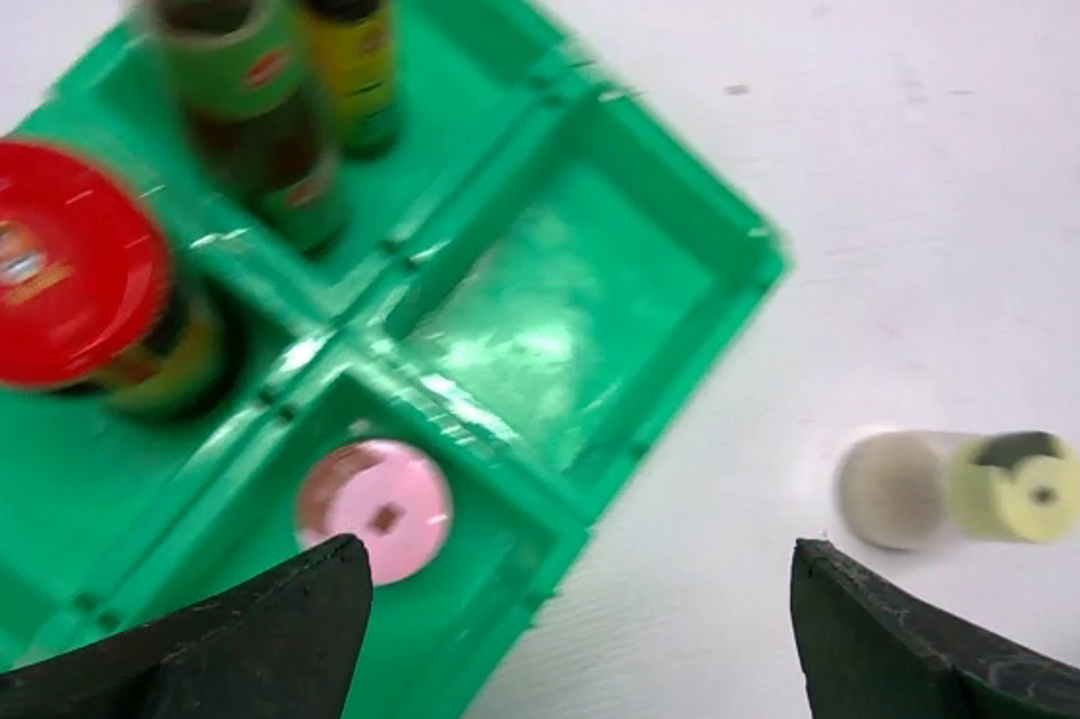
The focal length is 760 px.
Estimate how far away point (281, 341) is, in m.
0.27
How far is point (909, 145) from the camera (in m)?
0.43
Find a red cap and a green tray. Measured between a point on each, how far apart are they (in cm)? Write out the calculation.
Red cap: at (84, 254), depth ≈ 19.9 cm
Green tray: at (543, 269), depth ≈ 37.1 cm
Difference across the image ≈ 11.6 cm
Depth difference = 37.1 − 19.9 = 17.2 cm
Straight-line distance = √(difference across the image² + depth difference²) = √(11.6² + 17.2²) = 20.7 cm
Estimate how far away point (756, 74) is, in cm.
40.8
